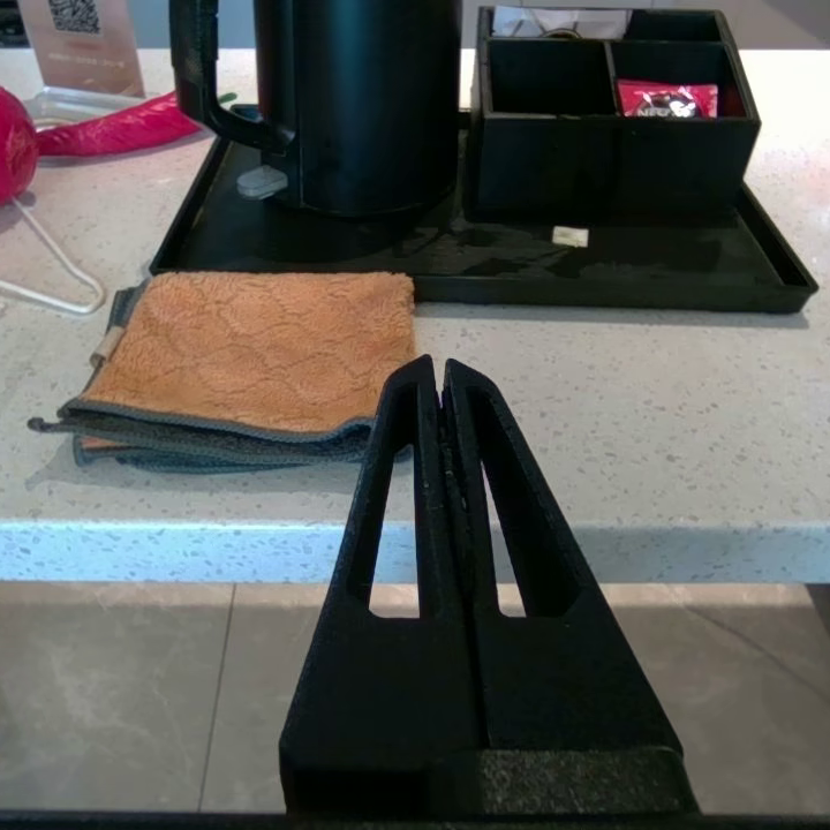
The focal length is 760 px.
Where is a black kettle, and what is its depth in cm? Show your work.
Location: (351, 134)
Edges: (182, 108), (457, 108)
Size in the image = 457 - 182 = 275 px
Physical size ≈ 16.6 cm
Depth = focal length * physical size / size in the image = 760 * 16.6 / 275 = 45.9 cm
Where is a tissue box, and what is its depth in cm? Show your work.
Location: (571, 165)
Edges: (472, 115), (760, 120)
Size in the image = sqrt((760 - 472)^2 + (120 - 115)^2) = 288 px
Physical size ≈ 16.9 cm
Depth = focal length * physical size / size in the image = 760 * 16.9 / 288 = 44.6 cm
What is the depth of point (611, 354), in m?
0.383
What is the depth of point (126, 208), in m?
0.493
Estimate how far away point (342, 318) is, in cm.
36.5
